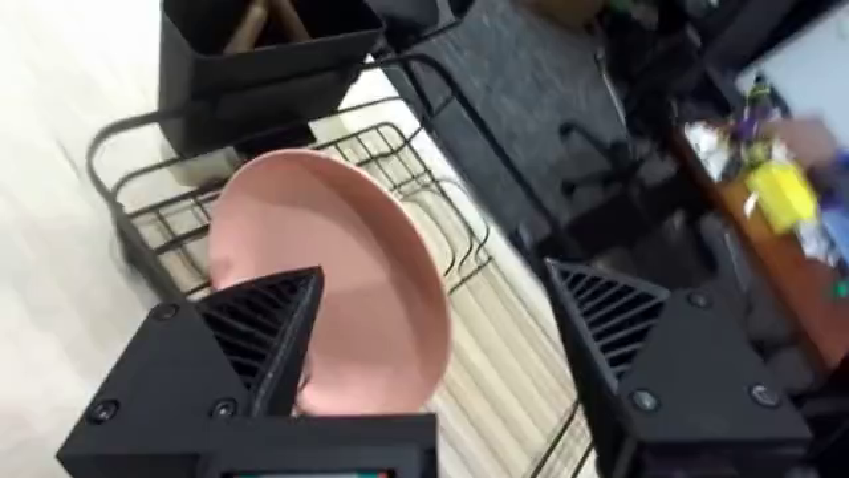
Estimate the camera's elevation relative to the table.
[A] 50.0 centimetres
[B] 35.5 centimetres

[B]

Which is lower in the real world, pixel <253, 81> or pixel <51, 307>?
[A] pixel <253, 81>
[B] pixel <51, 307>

[B]

